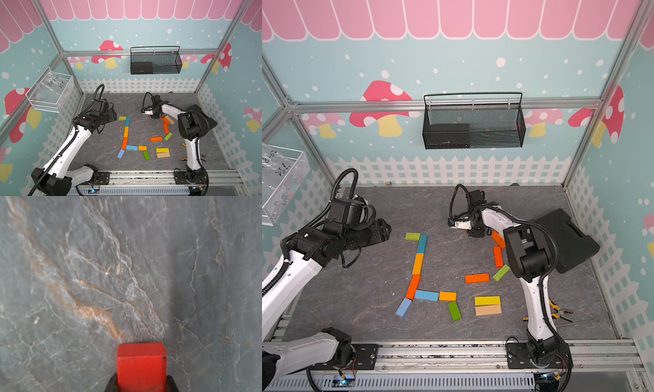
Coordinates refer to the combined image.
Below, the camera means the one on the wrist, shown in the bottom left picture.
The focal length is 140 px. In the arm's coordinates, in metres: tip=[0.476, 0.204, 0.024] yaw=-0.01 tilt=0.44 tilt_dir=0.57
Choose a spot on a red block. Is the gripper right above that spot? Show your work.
Red block: at (141, 360)
Where the gripper would land: (143, 387)
Error right in the picture: about -0.004 m
Error up in the picture: about 0.026 m
Picture right, in the arm's axes = (cos(yaw), sin(yaw)) = (cos(-0.01), sin(-0.01)) = (1.000, -0.010)
Picture up, in the arm's axes = (-sin(yaw), cos(yaw)) = (0.010, 1.000)
Move = error right * picture right + error up * picture up = -0.004 * (1.000, -0.010) + 0.026 * (0.010, 1.000) = (-0.004, 0.026) m
Goal = tip + move = (0.476, 0.204) + (-0.004, 0.026) = (0.472, 0.230) m
Distance to move = sqrt((-0.004)^2 + 0.026^2) = 0.026 m
Lined up (within 0.02 m)? 0.026 >= 0.02, so no
